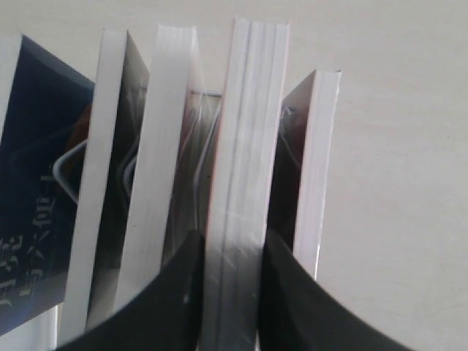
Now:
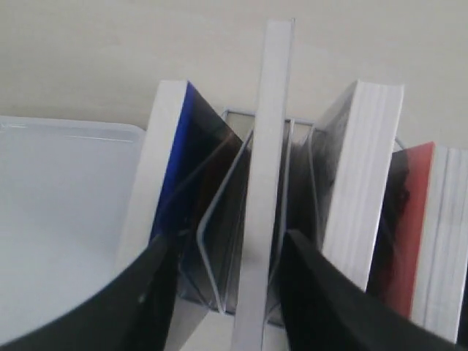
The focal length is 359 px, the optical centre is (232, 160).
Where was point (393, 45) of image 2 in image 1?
[273, 19]
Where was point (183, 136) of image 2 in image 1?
[25, 85]
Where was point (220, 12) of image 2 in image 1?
out of view
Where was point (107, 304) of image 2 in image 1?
on the gripper
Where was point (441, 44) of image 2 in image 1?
[313, 16]
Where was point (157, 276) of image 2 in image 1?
on the gripper
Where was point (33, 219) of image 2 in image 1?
out of view
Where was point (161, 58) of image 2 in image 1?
[60, 42]
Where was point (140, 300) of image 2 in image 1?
on the gripper
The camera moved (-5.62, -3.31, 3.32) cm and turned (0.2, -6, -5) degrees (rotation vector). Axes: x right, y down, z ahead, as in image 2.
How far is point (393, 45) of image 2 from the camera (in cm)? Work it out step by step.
In image 1: (273, 19)
Lens distortion: small
With the camera's turn undone = (273, 19) rotated by (-0.2, 6, 5) degrees = (324, 24)
Disparity in x = 324 − 393 = -69 px
Pixels from centre = 324 − 232 = 92 px
Depth = (focal length × move right − pixels from centre × move ahead) / disparity = (359 × (-5.62) − 92 × 3.32) / (-69) = (-2017.58 − 305.44) / (-69) = -2323.02 / (-69) = 33.7 cm
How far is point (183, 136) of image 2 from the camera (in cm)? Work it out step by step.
In image 1: (25, 85)
Lens distortion: small
With the camera's turn undone = (25, 85) rotated by (-0.2, 6, 5) degrees = (79, 75)
Disparity in x = 79 − 183 = -104 px
Pixels from centre = 79 − 232 = -153 px
Depth = (focal length × move right − pixels from centre × move ahead) / disparity = (359 × (-5.62) − (-153) × 3.32) / (-104) = (-2017.58 − (-507.96)) / (-104) = -1509.62 / (-104) = 14.5 cm
